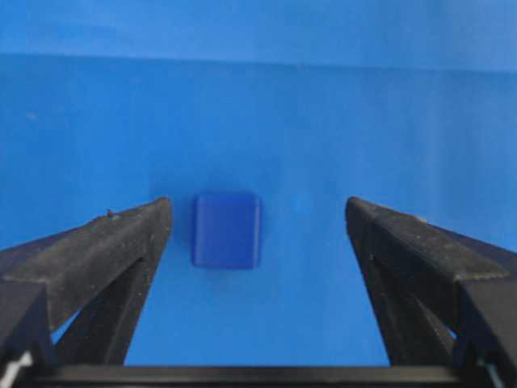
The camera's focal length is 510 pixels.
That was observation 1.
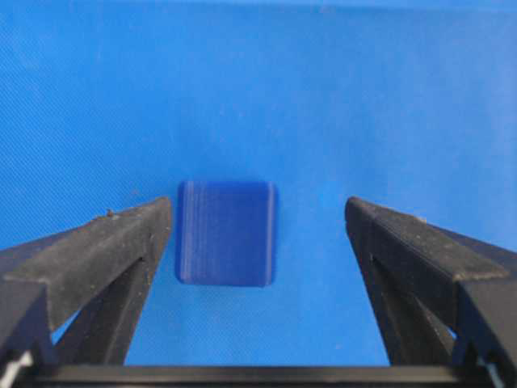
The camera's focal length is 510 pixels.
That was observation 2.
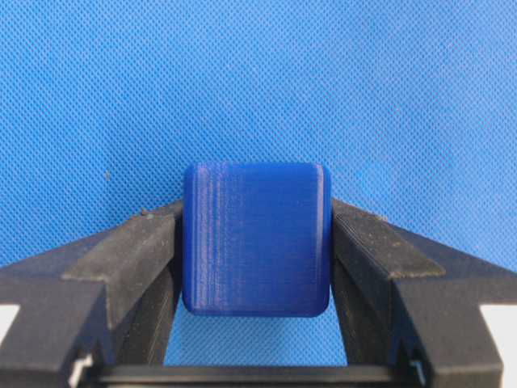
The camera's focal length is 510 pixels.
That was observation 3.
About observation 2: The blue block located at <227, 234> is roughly 4 centimetres across.
